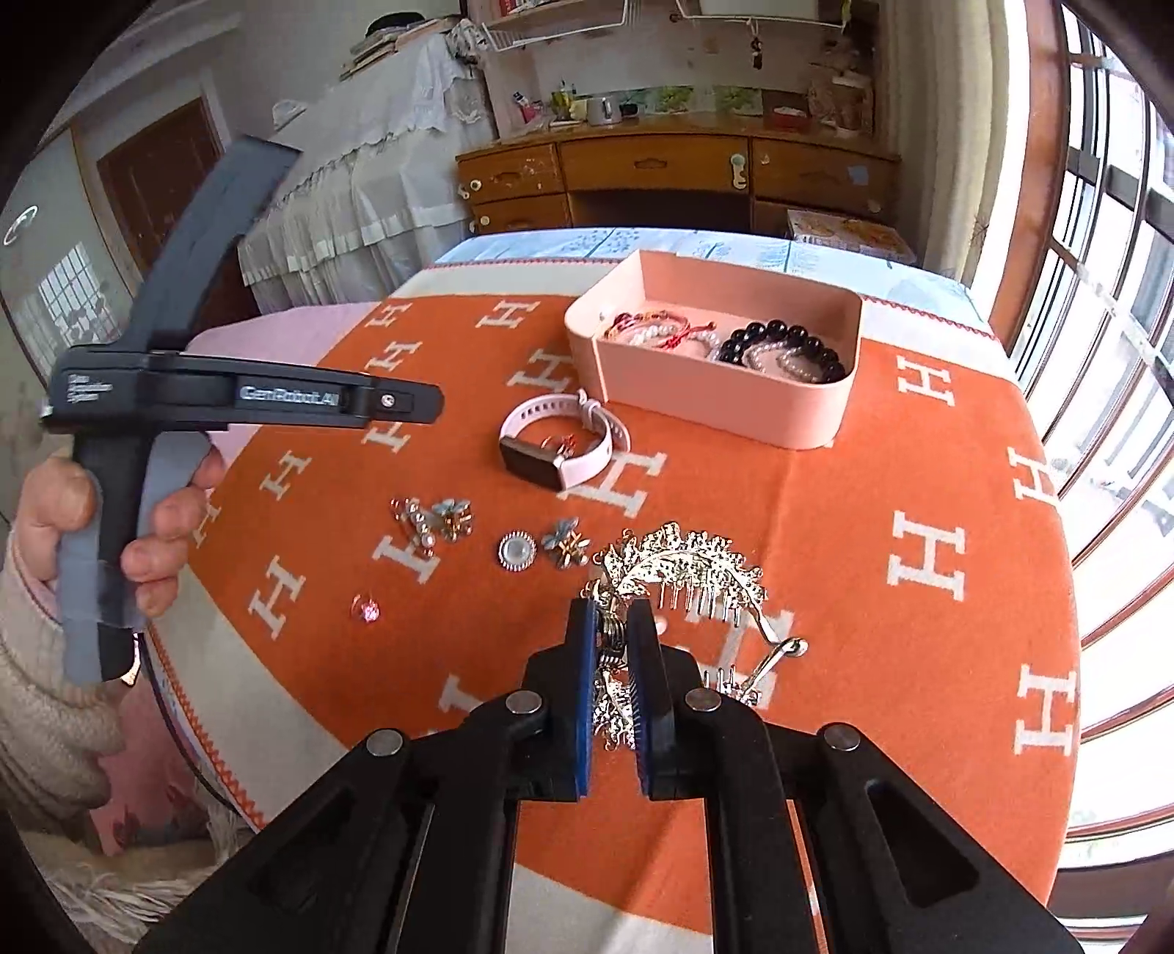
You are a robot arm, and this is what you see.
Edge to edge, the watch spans 6 centimetres.
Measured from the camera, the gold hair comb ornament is 14 centimetres away.
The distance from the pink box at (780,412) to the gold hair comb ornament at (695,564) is 12 centimetres.
